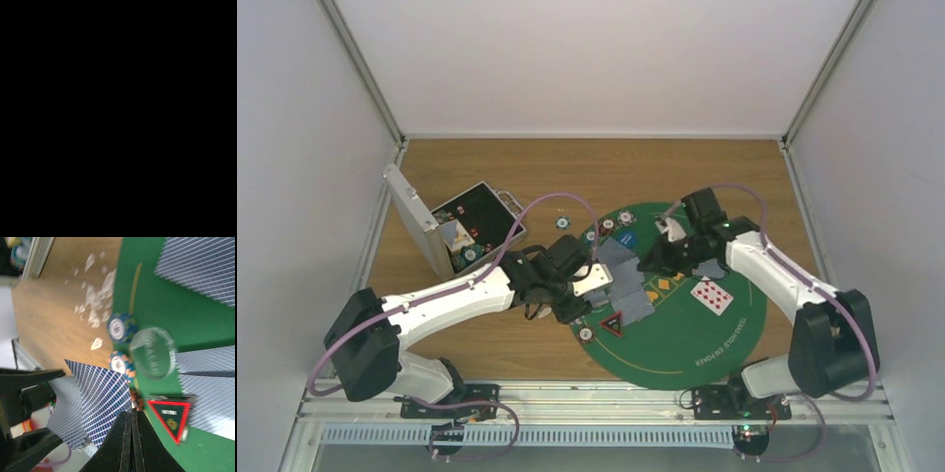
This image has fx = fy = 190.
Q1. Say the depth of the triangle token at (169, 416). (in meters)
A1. The depth is 0.212 m.

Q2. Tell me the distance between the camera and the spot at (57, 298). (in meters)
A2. The camera is 0.377 m from the spot at (57, 298).

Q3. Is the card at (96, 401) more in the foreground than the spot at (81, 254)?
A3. Yes

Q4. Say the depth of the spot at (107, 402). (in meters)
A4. Maybe 0.122 m.

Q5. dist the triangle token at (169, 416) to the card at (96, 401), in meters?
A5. Estimated: 0.114 m.

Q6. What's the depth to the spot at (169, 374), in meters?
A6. Roughly 0.211 m from the viewpoint.

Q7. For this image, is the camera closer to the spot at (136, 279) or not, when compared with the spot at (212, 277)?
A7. No

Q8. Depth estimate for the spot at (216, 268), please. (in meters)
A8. Somewhere near 0.146 m.

